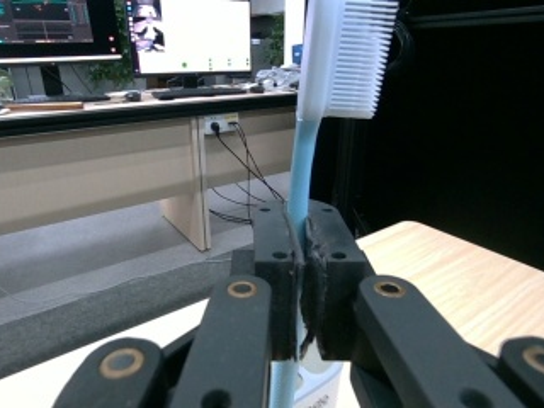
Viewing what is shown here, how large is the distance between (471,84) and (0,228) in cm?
164.9

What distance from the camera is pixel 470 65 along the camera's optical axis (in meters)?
1.098

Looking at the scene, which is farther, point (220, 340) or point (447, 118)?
point (447, 118)

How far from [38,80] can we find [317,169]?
1369 millimetres

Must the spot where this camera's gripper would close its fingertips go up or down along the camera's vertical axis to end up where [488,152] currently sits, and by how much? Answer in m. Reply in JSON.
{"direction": "up", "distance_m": 0.161}

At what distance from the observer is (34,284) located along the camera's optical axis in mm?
1600

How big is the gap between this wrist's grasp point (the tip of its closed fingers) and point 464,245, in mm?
587

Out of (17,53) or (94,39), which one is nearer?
(17,53)

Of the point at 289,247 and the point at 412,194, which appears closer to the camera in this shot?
the point at 289,247

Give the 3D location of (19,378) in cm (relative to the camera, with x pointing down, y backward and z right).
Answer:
(17.5, -36.2, -25.4)

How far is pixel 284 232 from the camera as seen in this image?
0.094 metres

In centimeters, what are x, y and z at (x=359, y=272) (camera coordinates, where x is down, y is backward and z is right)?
(1.5, -8.0, 1.9)

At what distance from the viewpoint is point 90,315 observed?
141.9cm

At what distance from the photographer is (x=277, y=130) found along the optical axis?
6.071ft

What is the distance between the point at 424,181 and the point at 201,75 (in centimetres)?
122.3

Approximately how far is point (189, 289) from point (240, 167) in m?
0.625

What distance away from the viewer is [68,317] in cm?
141.1

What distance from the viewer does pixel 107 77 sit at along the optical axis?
140.59 inches

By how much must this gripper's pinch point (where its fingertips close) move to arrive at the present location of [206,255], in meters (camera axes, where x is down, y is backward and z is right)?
(0.251, -1.718, -0.333)

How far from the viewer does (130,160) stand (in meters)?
1.486

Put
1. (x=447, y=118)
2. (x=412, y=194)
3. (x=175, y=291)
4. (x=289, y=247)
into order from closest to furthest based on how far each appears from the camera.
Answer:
(x=289, y=247)
(x=447, y=118)
(x=412, y=194)
(x=175, y=291)

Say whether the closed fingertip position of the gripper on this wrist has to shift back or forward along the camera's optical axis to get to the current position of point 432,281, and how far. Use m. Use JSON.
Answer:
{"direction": "forward", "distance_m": 0.407}

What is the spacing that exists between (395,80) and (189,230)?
47.57 inches

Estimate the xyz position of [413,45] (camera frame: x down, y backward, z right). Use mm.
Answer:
(-531, -1237, 473)

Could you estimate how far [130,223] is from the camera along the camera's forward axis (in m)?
2.164

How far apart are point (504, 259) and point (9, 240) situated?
2.261m

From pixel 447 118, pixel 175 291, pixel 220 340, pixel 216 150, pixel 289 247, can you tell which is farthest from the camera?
pixel 216 150
